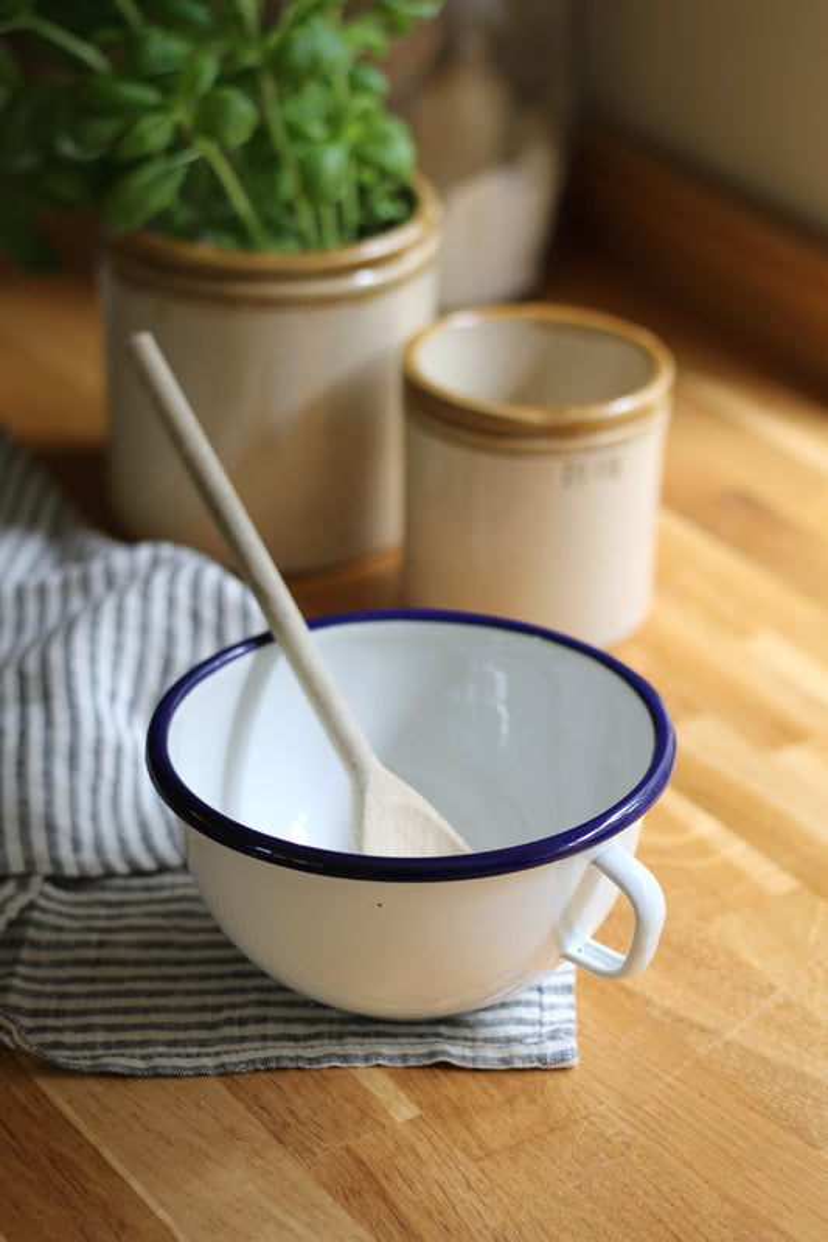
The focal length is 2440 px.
The distance of the spot at [791, 846] from the white enamel bowl @ [469, 756] is about 12 cm.
In camera coordinates, the cream ceramic canister @ [271, 384] has a depth of 96 cm.
The picture puts the navy blue rim @ [407, 866] at a depth of 68 cm.
The white enamel bowl @ [469, 756] appears at a camera distance of 82 cm.
The wooden spoon lies at roughly 75 cm from the camera.
Along the depth axis, the small ceramic jar @ [535, 467] lies beyond the spot at [406, 922] by 21 cm.
The picture puts the spot at [647, 1045] at a depth of 75 cm.
